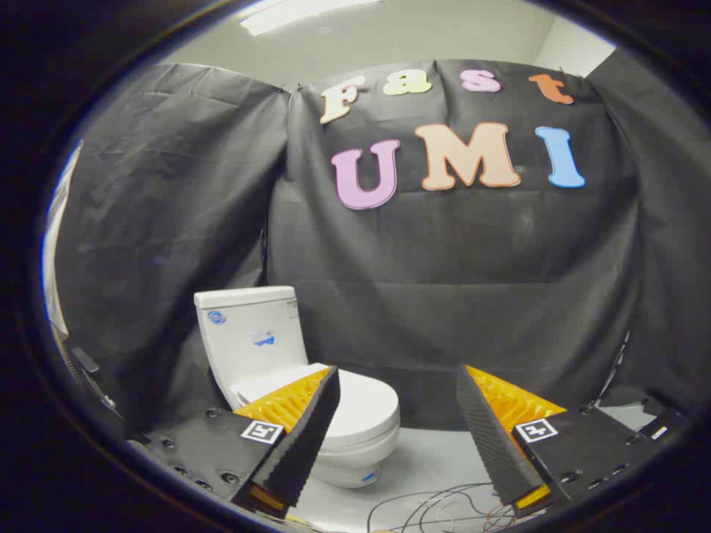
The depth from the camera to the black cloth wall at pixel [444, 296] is 29.4 in.
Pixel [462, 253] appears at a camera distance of 28.2 in.
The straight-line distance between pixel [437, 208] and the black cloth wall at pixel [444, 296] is 13.2 in.
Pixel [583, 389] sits 18.5 in from the camera.
